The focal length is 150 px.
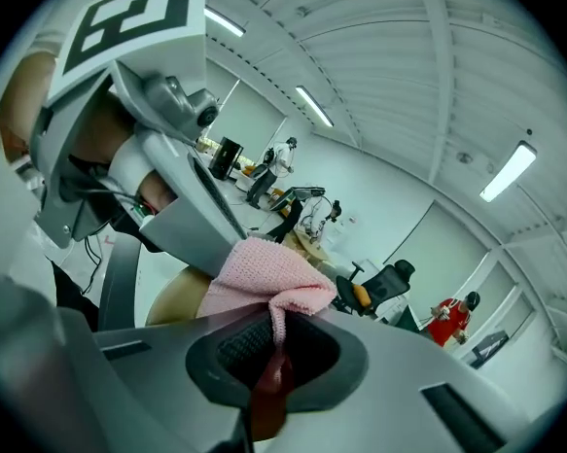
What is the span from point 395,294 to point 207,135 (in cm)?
482.8

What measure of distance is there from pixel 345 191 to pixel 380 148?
128.3cm

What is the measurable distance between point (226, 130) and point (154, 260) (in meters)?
4.033

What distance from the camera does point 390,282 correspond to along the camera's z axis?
154.3cm

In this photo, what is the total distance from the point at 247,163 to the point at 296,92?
7.571 feet

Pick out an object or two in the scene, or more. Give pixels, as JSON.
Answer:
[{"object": "tan bowl", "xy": [173, 298]}, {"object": "cloth", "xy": [265, 275]}]

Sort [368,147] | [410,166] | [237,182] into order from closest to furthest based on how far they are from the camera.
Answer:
[410,166], [368,147], [237,182]

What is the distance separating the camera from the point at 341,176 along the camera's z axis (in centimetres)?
341.3

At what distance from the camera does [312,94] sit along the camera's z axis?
246.8 centimetres

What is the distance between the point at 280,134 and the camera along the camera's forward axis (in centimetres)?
388.7

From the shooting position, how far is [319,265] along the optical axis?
2.266 m

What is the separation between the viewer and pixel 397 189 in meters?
2.612

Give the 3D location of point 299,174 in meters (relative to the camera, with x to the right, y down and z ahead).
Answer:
(0.470, -1.566, 4.260)

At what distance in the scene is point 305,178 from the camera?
4090 millimetres

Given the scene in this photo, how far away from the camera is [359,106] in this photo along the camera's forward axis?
1986 millimetres

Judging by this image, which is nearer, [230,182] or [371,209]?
[371,209]

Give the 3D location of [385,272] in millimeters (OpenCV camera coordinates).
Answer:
(1378, 619, 1699)
